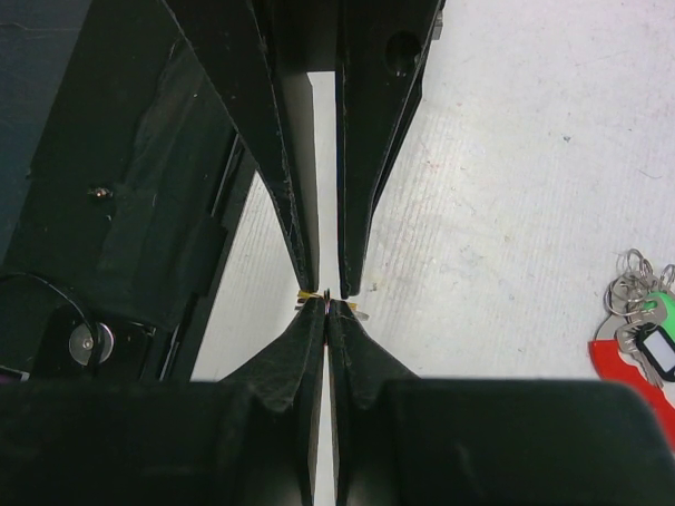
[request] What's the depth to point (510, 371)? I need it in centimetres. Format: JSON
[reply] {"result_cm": 31.5}
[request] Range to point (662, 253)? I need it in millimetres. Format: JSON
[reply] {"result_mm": 332}
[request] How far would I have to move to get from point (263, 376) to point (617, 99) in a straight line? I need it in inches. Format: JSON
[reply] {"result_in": 15.0}
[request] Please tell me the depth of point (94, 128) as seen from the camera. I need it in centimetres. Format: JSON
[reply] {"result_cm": 32.0}
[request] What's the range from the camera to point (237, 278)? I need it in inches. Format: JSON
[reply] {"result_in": 12.3}
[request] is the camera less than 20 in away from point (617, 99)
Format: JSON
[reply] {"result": true}
